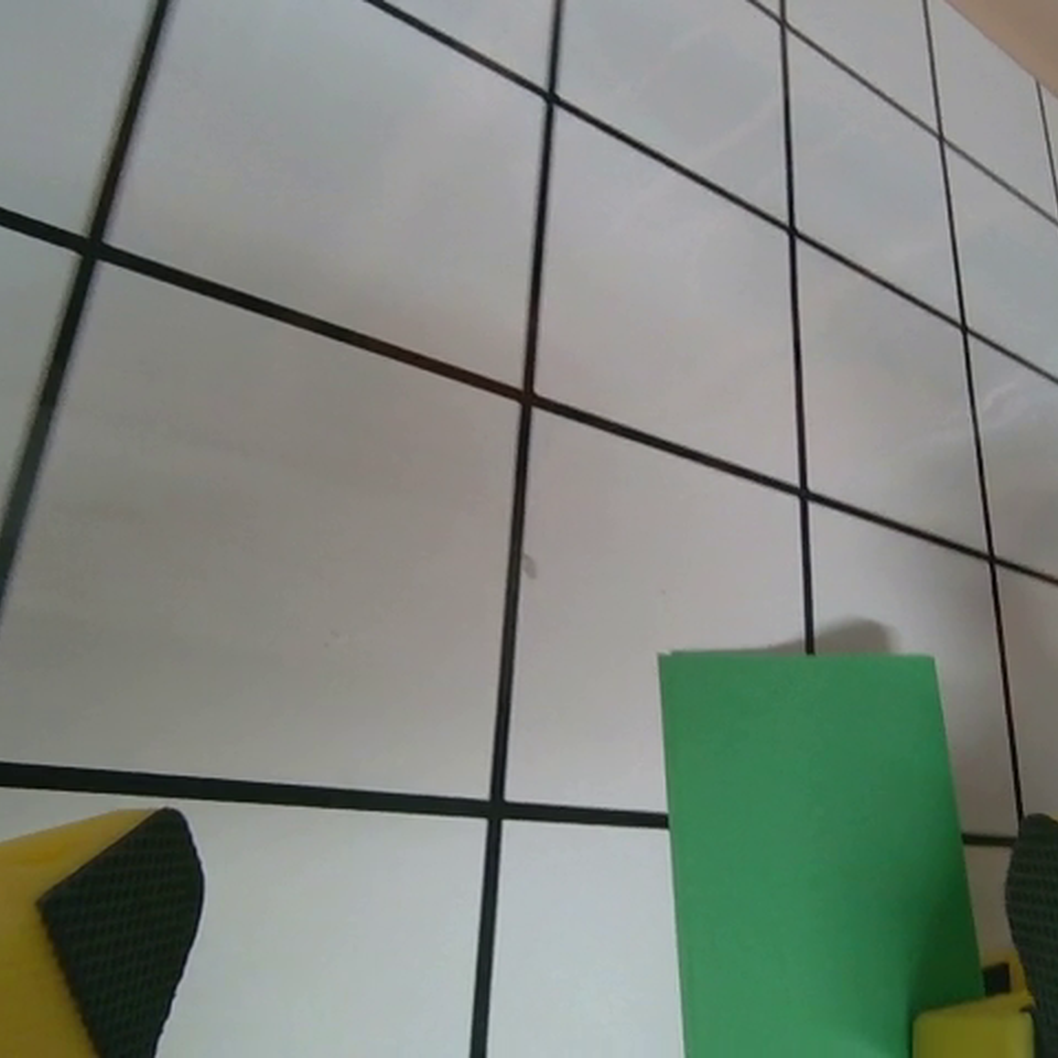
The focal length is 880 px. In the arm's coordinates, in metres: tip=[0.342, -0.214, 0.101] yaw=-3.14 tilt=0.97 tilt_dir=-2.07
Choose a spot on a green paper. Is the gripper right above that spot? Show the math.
Green paper: at (823, 913)
Going straight down, the gripper lands at: (315, 848)
Error right in the picture ≈ 0.136 m
Error up in the picture ≈ -0.015 m
Picture right, in the arm's axes = (cos(yaw), sin(yaw)) = (cos(-3.14), sin(-3.14)) = (-1.000, -0.002)
Picture up, in the arm's axes = (-sin(yaw), cos(yaw)) = (0.002, -1.000)
Move = error right × picture right + error up × picture up = 0.136 × (-1.000, -0.002) + (-0.015) × (0.002, -1.000) = (-0.136, 0.015) m
Target = tip + move = (0.342, -0.214) + (-0.136, 0.015) = (0.206, -0.199) m
Length of the move = √((-0.136)² + 0.015²) = 0.137 m
Lined up (within 0.02 m)? 0.137 ≥ 0.02, so no
